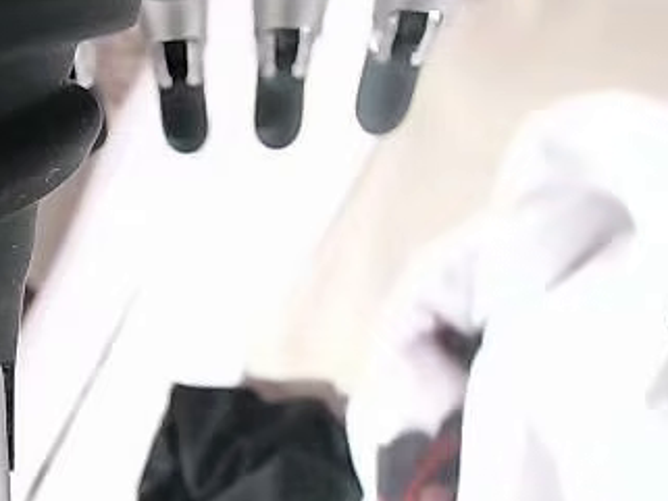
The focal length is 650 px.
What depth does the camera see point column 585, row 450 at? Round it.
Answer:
Somewhere near 23cm.
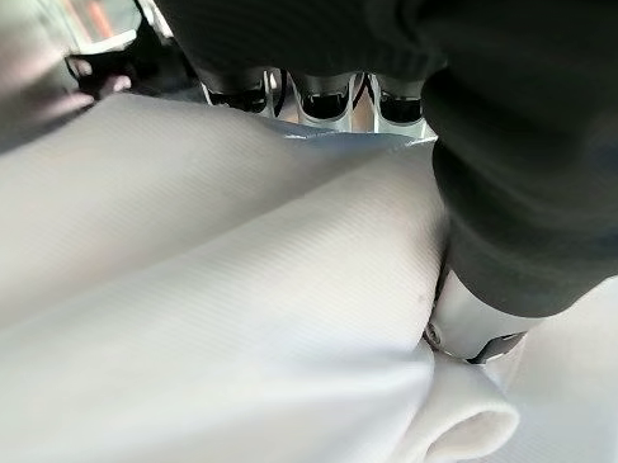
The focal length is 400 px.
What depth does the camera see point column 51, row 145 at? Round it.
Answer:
Somewhere near 11cm.
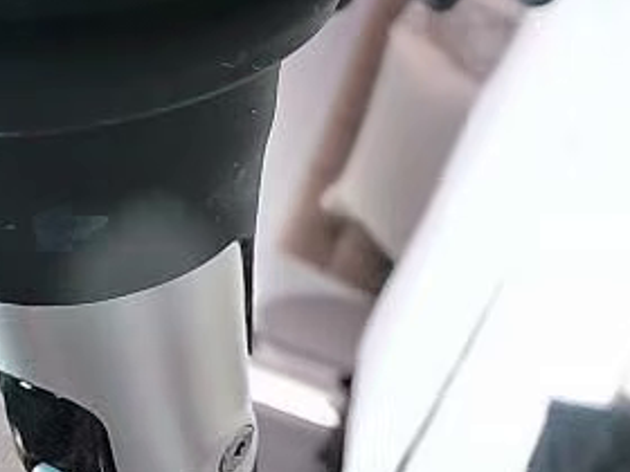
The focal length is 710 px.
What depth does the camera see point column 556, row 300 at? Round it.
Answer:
Somewhere near 72cm.
